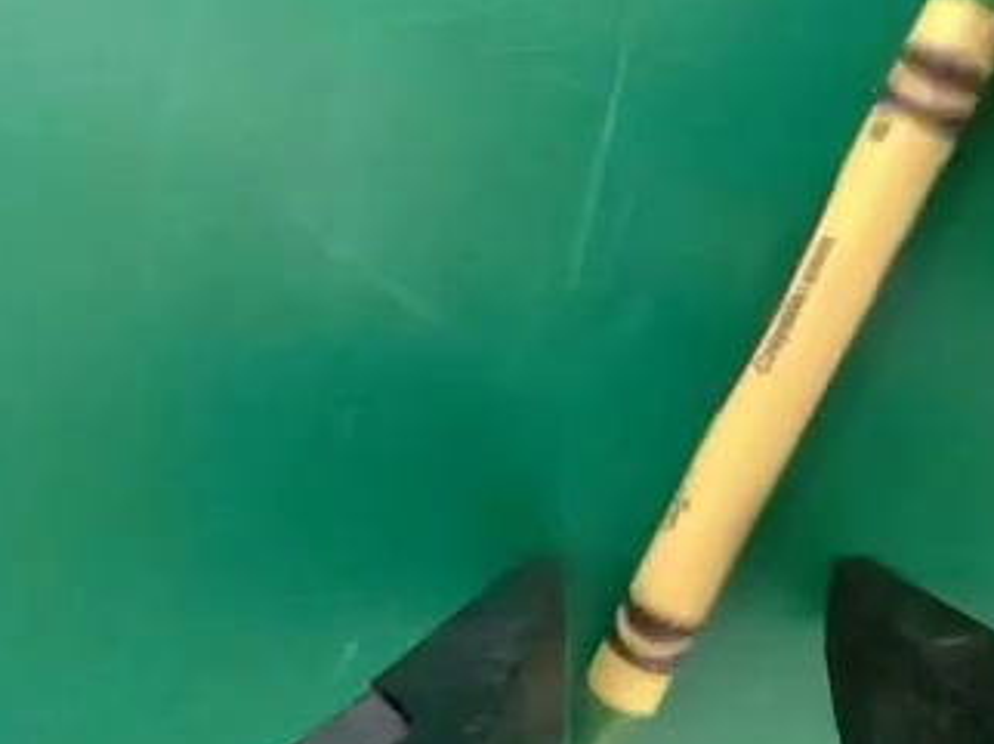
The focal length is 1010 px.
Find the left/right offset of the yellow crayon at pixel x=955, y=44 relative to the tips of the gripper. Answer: Best guess: 0.019m to the right.
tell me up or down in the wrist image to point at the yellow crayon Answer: Go up to aim at the yellow crayon.
